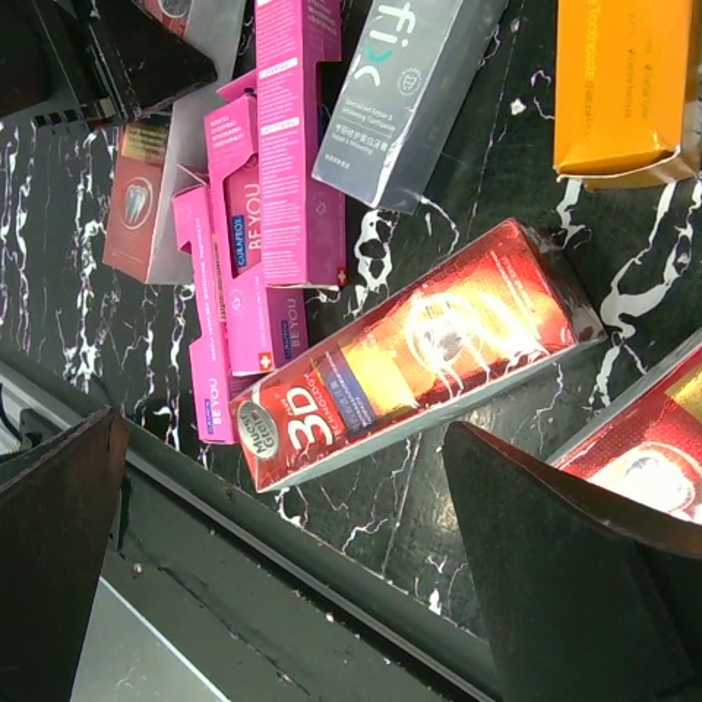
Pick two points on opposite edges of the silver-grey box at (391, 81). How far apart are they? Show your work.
Real span ≈ 5.5 cm
Endpoints: (351, 64), (458, 111)
Apparent span = √((458 − 351)² + (111 − 64)²) = 117 px
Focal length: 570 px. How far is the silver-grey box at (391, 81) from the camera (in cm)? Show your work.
Distance from the camera = focal length × real span / apparent span = 570 × 5.5 / 117 = 26.8 cm
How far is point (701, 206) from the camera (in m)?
0.216
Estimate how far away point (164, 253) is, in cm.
38.7
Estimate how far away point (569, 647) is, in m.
0.081
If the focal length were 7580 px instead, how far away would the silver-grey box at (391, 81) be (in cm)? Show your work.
Distance from the camera = focal length × real span / apparent span = 7580 × 5.5 / 117 = 356.3 cm
